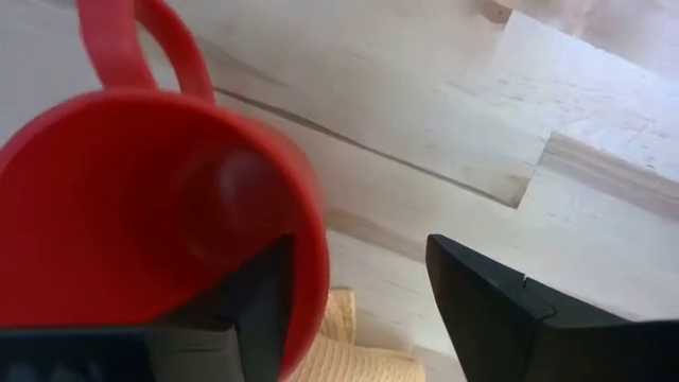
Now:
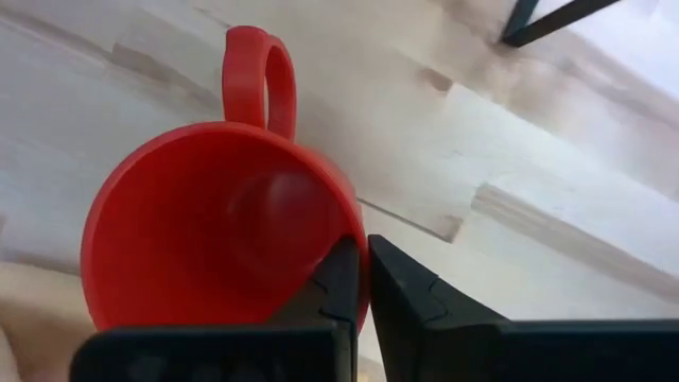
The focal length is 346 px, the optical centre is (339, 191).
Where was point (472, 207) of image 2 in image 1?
[540, 163]
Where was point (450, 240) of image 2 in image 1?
[515, 205]
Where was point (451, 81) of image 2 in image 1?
[509, 10]
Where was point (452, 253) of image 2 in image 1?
[518, 220]
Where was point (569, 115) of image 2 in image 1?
[665, 38]
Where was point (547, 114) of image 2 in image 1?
[635, 40]
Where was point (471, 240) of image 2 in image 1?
[540, 204]
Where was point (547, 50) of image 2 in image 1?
out of view
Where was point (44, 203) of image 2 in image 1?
hidden
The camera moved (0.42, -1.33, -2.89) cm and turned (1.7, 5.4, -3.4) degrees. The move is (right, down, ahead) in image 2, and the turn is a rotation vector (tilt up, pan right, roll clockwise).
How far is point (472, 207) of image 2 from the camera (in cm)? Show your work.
Same point in image 1: (540, 163)
Lens distortion: small
With the camera's turn undone = (540, 163) rotated by (-1.7, -5.4, 3.4) degrees = (499, 185)
Parallax in x = 499 − 472 = 27 px
Pixels from centre = 499 − 339 = 160 px
Depth = (focal length × move right − pixels from centre × move ahead) / parallax = (346 × 0.42 − 160 × (-2.89)) / 27 = (145.32 − (-462.4)) / 27 = 607.72 / 27 = 22.5 cm
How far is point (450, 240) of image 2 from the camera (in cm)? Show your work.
Same point in image 1: (515, 205)
Lens distortion: small
With the camera's turn undone = (515, 205) rotated by (-1.7, -5.4, 3.4) degrees = (475, 224)
Parallax in x = 475 − 450 = 25 px
Pixels from centre = 475 − 339 = 136 px
Depth = (focal length × move right − pixels from centre × move ahead) / parallax = (346 × 0.42 − 136 × (-2.89)) / 25 = (145.32 − (-393.04)) / 25 = 538.36 / 25 = 21.5 cm
